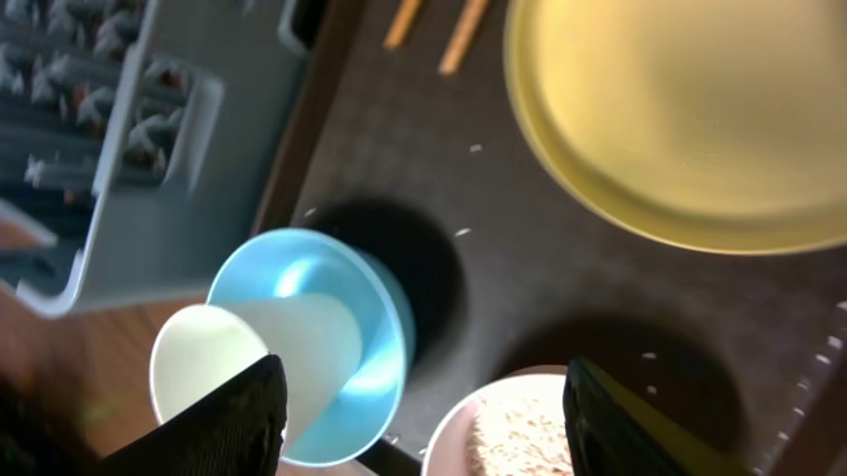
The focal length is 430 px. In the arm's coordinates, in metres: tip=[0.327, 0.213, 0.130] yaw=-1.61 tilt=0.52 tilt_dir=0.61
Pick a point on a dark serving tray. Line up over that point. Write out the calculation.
Dark serving tray: pixel (406, 173)
Spot straight below the gripper: (506, 298)
Error right in the image ≈ -0.055 m
Error up in the image ≈ 0.066 m
Image right, in the arm's axes = (cos(yaw), sin(yaw)) = (cos(-1.61), sin(-1.61)) = (-0.039, -0.999)
Image up, in the arm's axes = (-sin(yaw), cos(yaw)) = (0.999, -0.039)
Move = error right * image right + error up * image up = -0.055 * (-0.039, -0.999) + 0.066 * (0.999, -0.039) = (0.068, 0.052) m
Goal = tip + move = (0.327, 0.213) + (0.068, 0.052) = (0.395, 0.265) m
Distance to move = sqrt(0.068^2 + 0.052^2) = 0.086 m
Lined up before the move (within 0.02 m)? 0.086 >= 0.02, so no
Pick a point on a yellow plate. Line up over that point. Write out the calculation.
Yellow plate: pixel (678, 94)
Spot straight below the gripper: (506, 298)
Error right in the image ≈ 0.077 m
Error up in the image ≈ 0.096 m
Image right, in the arm's axes = (cos(yaw), sin(yaw)) = (cos(-1.61), sin(-1.61)) = (-0.039, -0.999)
Image up, in the arm's axes = (-sin(yaw), cos(yaw)) = (0.999, -0.039)
Move = error right * image right + error up * image up = 0.077 * (-0.039, -0.999) + 0.096 * (0.999, -0.039) = (0.093, -0.081) m
Goal = tip + move = (0.327, 0.213) + (0.093, -0.081) = (0.420, 0.132) m
Distance to move = sqrt(0.093^2 + (-0.081)^2) = 0.123 m
Lined up before the move (within 0.02 m)? 0.123 >= 0.02, so no
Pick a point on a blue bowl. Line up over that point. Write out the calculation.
Blue bowl: pixel (293, 262)
Spot straight below the gripper: (506, 298)
Error right in the image ≈ -0.120 m
Error up in the image ≈ 0.015 m
Image right, in the arm's axes = (cos(yaw), sin(yaw)) = (cos(-1.61), sin(-1.61)) = (-0.039, -0.999)
Image up, in the arm's axes = (-sin(yaw), cos(yaw)) = (0.999, -0.039)
Move = error right * image right + error up * image up = -0.120 * (-0.039, -0.999) + 0.015 * (0.999, -0.039) = (0.020, 0.119) m
Goal = tip + move = (0.327, 0.213) + (0.020, 0.119) = (0.347, 0.332) m
Distance to move = sqrt(0.020^2 + 0.119^2) = 0.121 m
Lined up before the move (within 0.02 m)? 0.121 >= 0.02, so no
